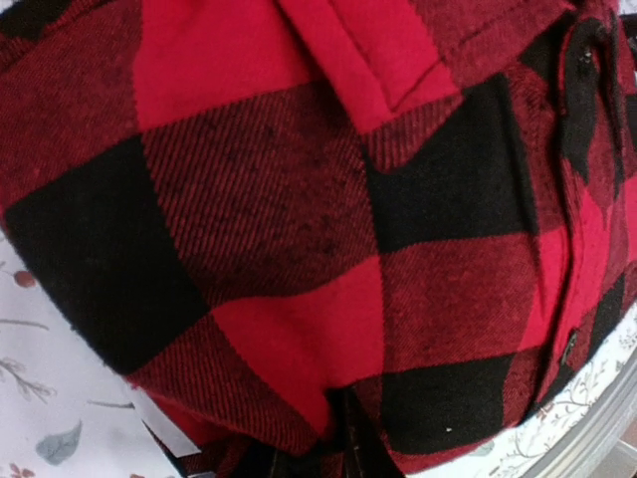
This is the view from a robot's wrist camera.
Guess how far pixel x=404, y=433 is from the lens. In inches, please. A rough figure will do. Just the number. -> 3
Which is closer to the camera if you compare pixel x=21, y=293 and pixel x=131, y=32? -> pixel x=131, y=32
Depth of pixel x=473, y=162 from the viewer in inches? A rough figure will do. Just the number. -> 3
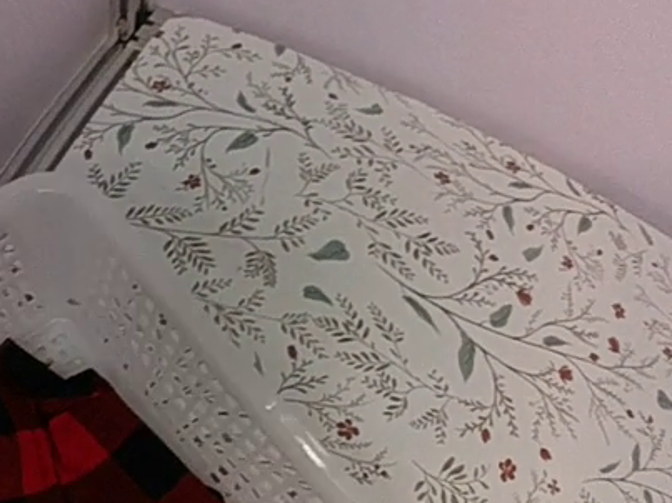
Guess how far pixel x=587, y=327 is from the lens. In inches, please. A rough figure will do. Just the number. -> 19
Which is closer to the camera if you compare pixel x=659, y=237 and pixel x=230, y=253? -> pixel x=230, y=253
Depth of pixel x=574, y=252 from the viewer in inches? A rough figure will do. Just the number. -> 20
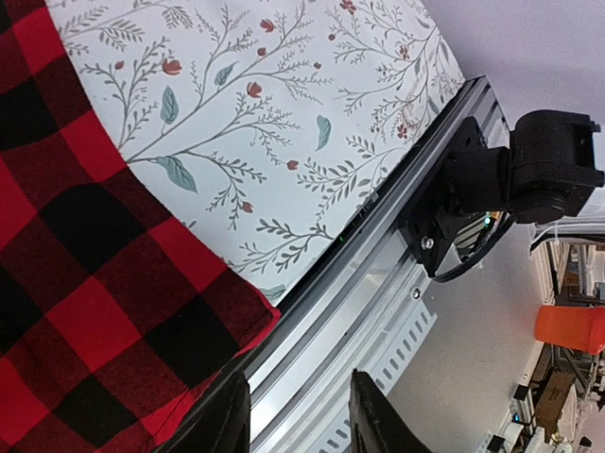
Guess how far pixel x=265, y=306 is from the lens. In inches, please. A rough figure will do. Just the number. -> 6
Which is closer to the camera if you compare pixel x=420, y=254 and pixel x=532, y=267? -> pixel x=420, y=254
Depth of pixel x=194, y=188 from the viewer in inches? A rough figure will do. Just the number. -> 7
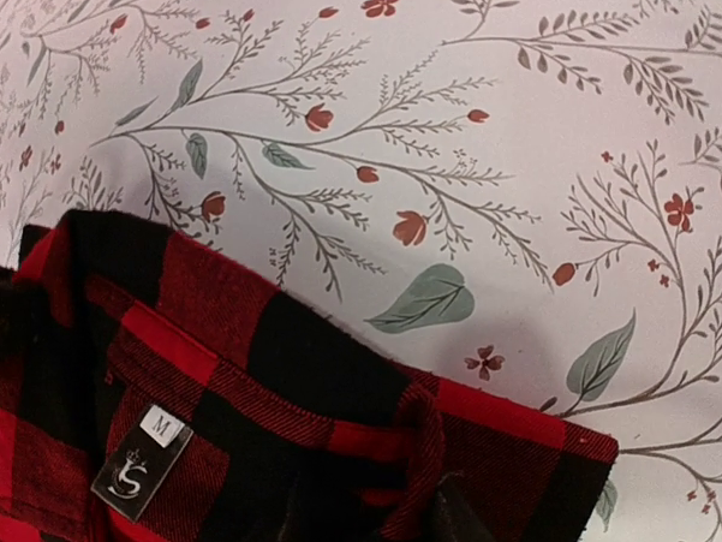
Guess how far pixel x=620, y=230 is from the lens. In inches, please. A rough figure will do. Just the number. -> 5
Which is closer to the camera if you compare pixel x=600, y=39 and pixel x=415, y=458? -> pixel x=415, y=458
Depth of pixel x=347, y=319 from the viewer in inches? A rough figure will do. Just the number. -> 5
